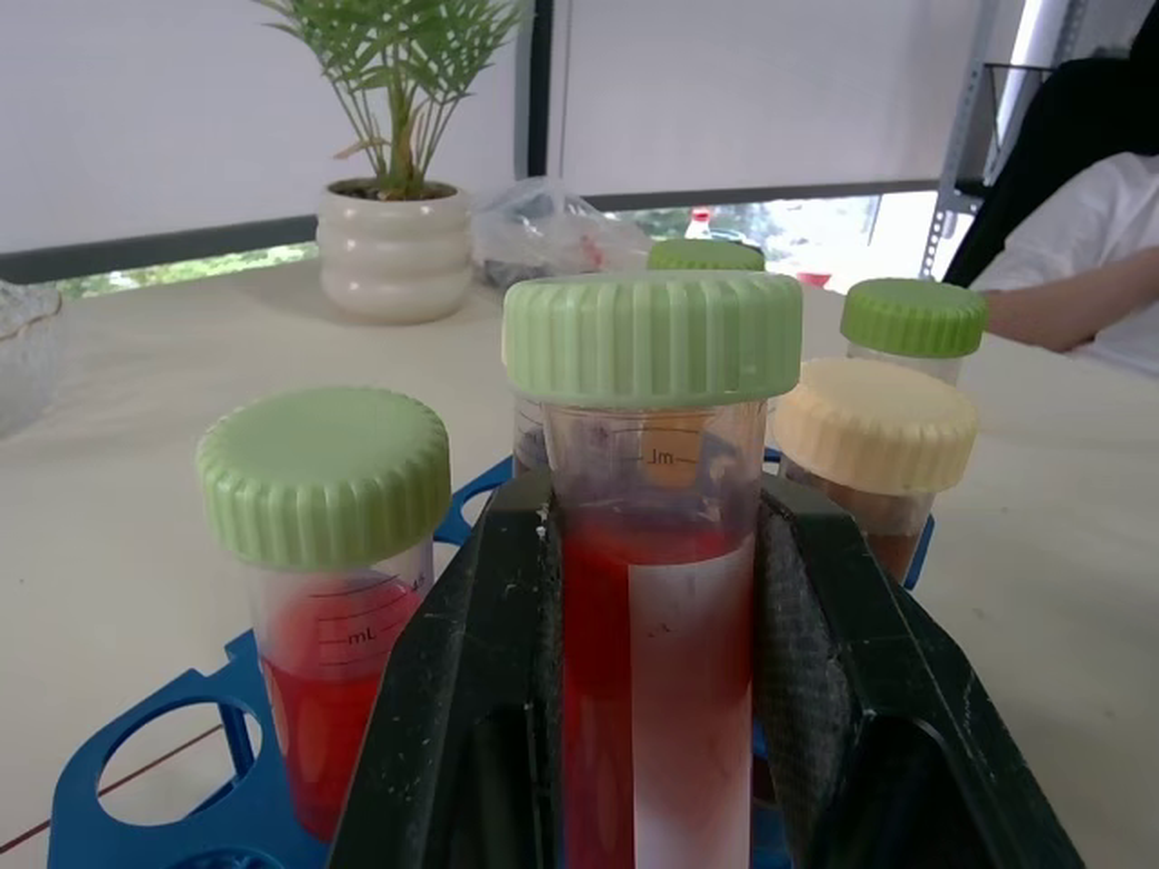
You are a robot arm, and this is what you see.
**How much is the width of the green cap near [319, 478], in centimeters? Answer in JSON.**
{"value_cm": 3.1}

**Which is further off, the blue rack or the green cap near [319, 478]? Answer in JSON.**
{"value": "blue rack"}

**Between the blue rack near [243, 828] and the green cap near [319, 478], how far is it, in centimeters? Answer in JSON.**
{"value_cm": 7.1}

